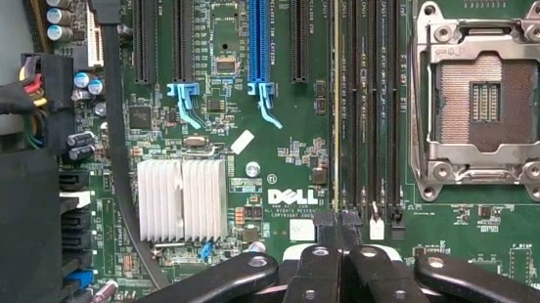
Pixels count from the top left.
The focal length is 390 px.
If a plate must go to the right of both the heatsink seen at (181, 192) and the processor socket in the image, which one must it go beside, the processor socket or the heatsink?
The processor socket
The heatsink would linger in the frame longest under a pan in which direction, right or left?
Left
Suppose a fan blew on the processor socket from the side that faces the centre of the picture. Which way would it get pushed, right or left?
Right
